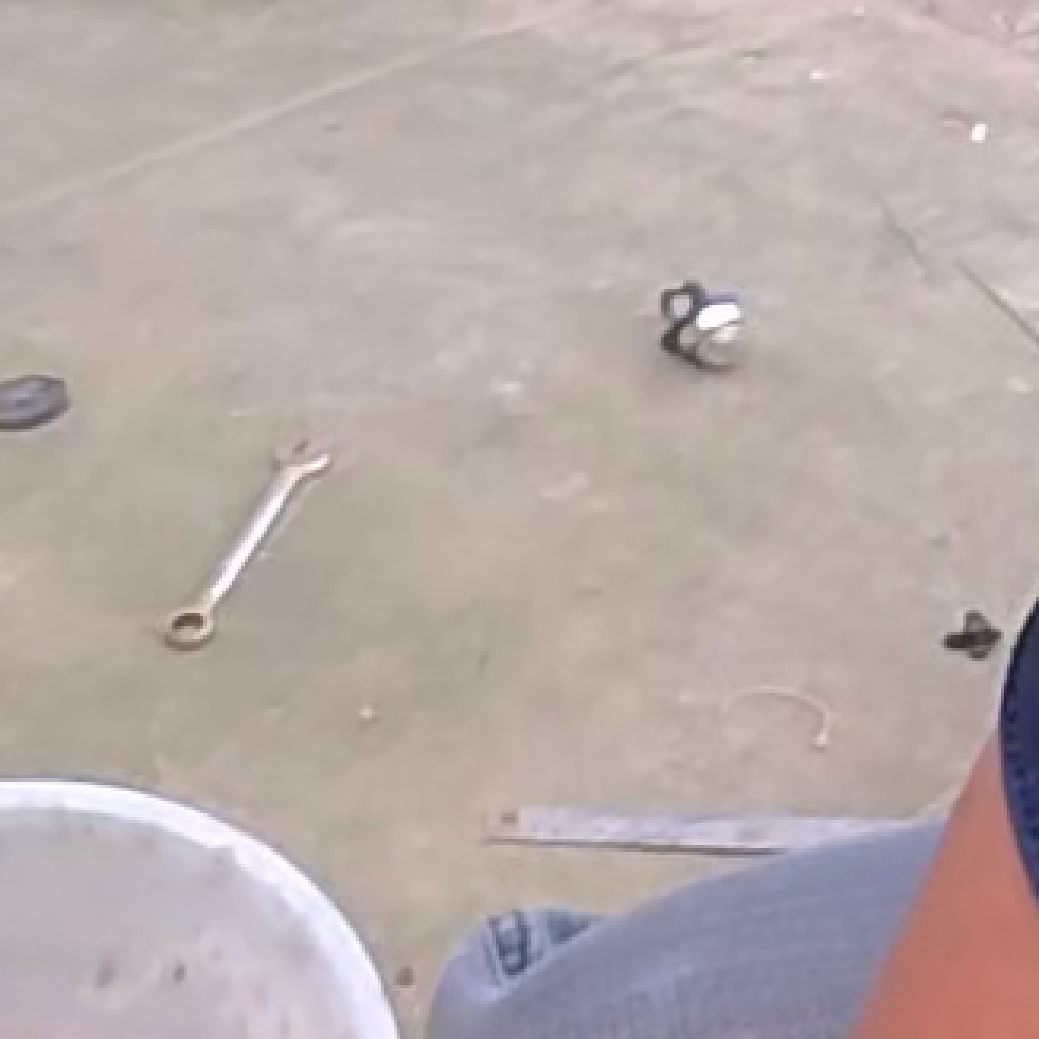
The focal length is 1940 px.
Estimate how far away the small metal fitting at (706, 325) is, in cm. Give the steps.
Edges: (698, 281), (698, 368)
True size parallel to the image plane ≈ 5.9 cm
Apparent size = 368 - 281 = 87 px
Depth = focal length · true size / apparent size = 1940 · 5.9 / 87 = 131.6 cm
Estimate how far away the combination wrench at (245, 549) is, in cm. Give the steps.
Edges: (312, 448), (173, 648)
True size parallel to the image plane ≈ 14.3 cm
Apparent size = √((312 - 173)² + (648 - 448)²) = 244 px
Depth = focal length · true size / apparent size = 1940 · 14.3 / 244 = 113.7 cm
